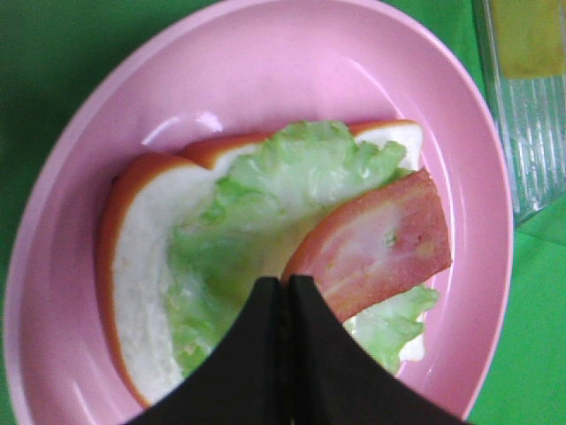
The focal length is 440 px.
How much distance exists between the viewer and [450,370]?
0.712 ft

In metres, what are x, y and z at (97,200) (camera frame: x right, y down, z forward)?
(-0.055, 0.002, 0.132)

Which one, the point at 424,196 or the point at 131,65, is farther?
the point at 424,196

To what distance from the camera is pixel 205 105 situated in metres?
0.148

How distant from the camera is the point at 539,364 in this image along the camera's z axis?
298 millimetres

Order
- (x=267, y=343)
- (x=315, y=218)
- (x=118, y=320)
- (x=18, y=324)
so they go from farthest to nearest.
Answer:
(x=315, y=218)
(x=118, y=320)
(x=18, y=324)
(x=267, y=343)

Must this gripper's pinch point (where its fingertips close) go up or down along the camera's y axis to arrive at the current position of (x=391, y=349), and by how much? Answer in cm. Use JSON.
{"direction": "down", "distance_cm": 3.2}

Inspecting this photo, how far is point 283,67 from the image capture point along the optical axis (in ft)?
0.528

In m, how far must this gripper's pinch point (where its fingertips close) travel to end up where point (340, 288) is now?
0.027

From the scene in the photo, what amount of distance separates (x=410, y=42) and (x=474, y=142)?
6.1 centimetres

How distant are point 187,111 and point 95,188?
0.125 feet

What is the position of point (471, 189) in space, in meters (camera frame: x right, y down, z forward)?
(0.092, -0.002, 0.213)

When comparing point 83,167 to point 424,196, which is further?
point 424,196

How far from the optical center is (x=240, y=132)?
157 mm

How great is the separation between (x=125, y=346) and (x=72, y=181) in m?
0.050

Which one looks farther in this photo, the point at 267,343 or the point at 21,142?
the point at 21,142

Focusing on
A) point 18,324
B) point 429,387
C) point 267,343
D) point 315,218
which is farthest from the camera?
point 429,387

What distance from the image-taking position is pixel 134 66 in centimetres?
11.5

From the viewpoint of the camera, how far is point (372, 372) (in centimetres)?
7.4

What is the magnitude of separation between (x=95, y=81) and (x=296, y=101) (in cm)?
7.1

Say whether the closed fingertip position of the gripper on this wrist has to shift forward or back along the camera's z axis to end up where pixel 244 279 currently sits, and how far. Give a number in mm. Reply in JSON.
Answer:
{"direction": "forward", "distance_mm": 19}

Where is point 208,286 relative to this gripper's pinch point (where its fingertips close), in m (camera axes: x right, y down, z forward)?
(-0.023, -0.003, 0.015)

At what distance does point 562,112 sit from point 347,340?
0.814 ft

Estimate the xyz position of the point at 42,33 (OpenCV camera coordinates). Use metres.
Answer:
(-0.071, -0.047, 0.131)

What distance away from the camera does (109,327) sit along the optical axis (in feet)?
0.422

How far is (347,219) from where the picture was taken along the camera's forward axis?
143 millimetres

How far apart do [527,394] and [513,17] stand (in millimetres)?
239
